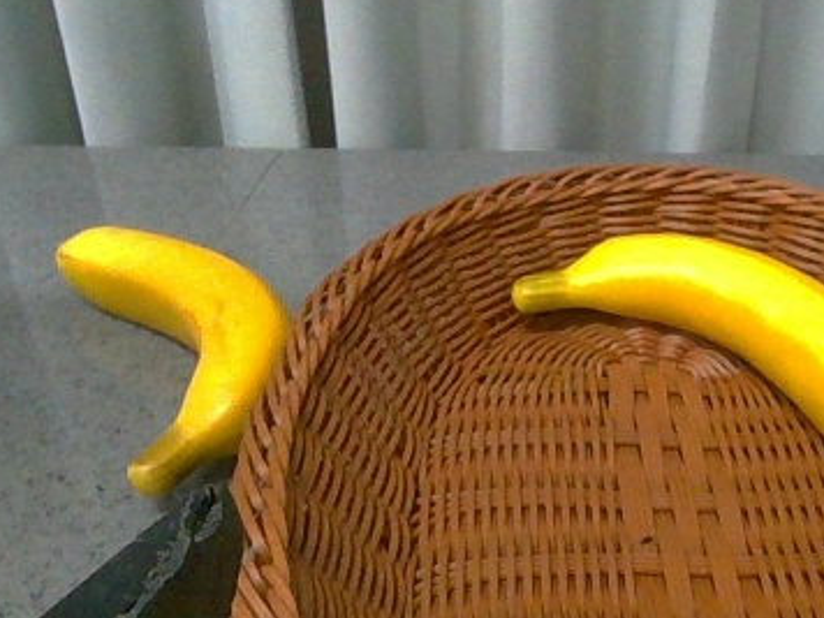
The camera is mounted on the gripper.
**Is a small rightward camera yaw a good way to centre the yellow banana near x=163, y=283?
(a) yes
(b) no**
b

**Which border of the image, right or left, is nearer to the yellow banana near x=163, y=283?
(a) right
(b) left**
b

